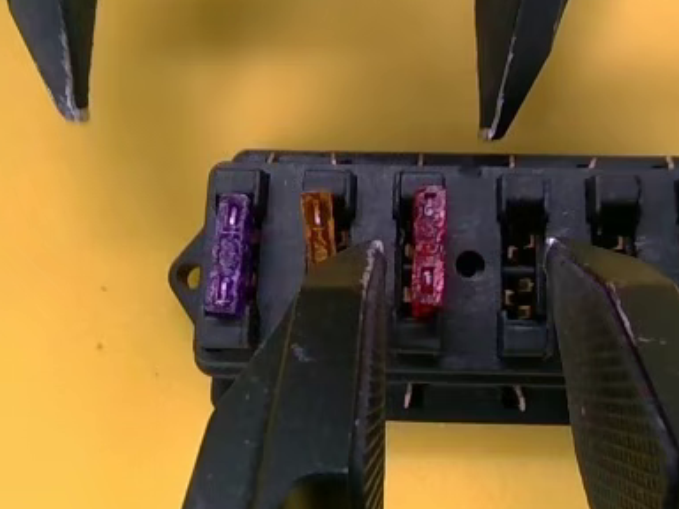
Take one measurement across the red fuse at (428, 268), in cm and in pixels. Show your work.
Physical size ≈ 2.2 cm
Endpoints: (427, 317), (430, 186)
Apparent size = sqrt((430 - 427)^2 + (317 - 186)^2) = 131 px
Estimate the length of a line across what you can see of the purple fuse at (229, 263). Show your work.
Physical size ≈ 2.0 cm
Endpoints: (224, 314), (238, 195)
Apparent size = sqrt((238 - 224)^2 + (314 - 195)^2) = 120 px
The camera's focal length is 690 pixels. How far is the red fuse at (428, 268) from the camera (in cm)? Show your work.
Depth = focal length * physical size / apparent size = 690 * 2.2 / 131 = 11.6 cm
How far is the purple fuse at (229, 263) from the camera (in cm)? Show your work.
Depth = focal length * physical size / apparent size = 690 * 2.0 / 120 = 11.5 cm
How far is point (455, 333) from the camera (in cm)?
11.3
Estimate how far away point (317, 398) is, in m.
0.07
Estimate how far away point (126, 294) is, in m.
0.14
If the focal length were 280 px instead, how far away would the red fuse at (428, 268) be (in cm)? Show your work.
Depth = focal length * physical size / apparent size = 280 * 2.2 / 131 = 4.7 cm
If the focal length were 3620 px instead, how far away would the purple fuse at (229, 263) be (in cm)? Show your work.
Depth = focal length * physical size / apparent size = 3620 * 2.0 / 120 = 60.3 cm
